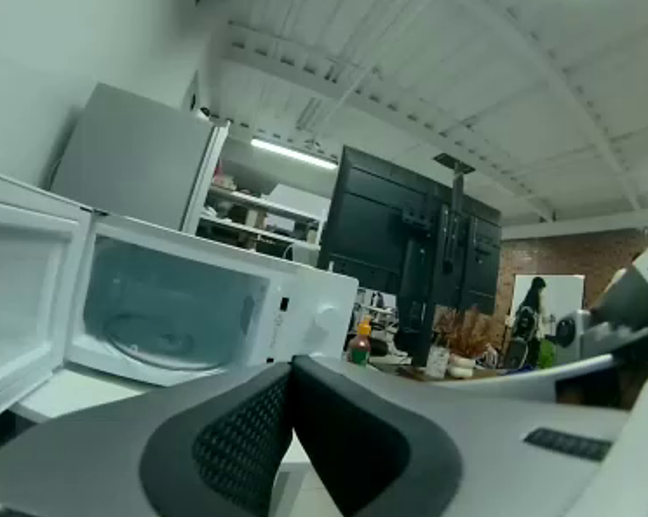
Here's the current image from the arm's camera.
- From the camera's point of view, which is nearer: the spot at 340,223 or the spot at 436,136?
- The spot at 340,223.
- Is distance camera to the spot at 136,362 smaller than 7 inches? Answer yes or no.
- No.
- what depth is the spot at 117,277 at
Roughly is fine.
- 20 inches.
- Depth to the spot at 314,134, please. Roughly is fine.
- 137 inches.
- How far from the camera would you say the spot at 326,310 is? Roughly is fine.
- 17 inches.
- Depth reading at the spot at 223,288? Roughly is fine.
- 24 inches.
